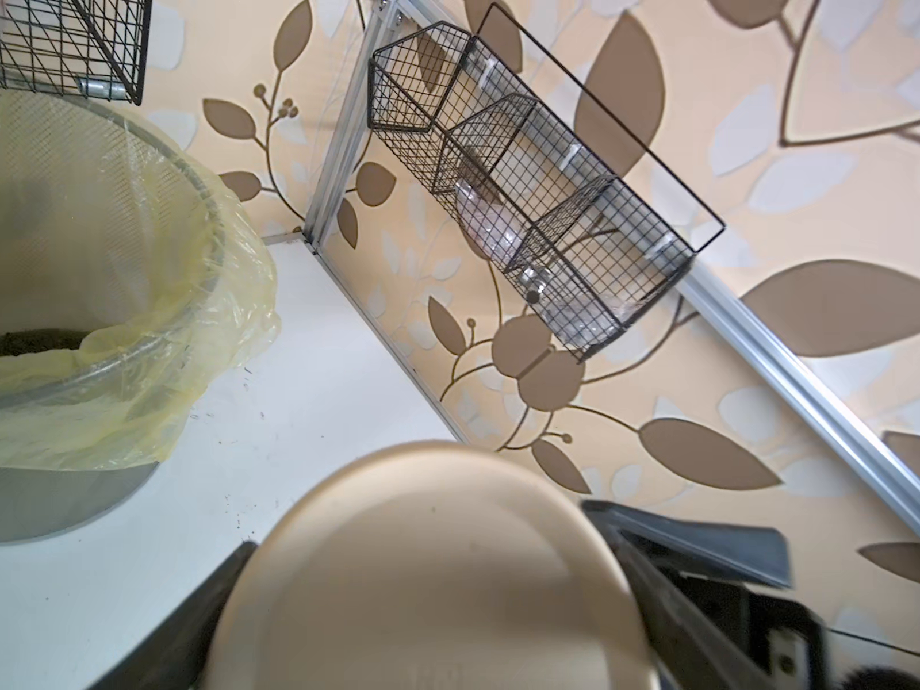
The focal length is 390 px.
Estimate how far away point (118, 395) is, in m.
0.216
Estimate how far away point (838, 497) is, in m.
0.416
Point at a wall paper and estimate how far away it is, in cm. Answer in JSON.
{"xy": [813, 111], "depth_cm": 34.0}
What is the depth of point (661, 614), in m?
0.073
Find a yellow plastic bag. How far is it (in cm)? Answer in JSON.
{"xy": [58, 221], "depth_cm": 32.9}
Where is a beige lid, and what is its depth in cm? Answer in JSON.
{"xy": [433, 573], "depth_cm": 7.5}
